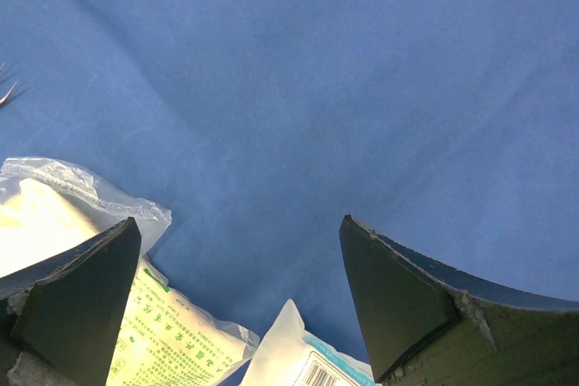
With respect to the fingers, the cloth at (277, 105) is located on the right.
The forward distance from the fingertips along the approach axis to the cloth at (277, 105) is 10.7 cm.
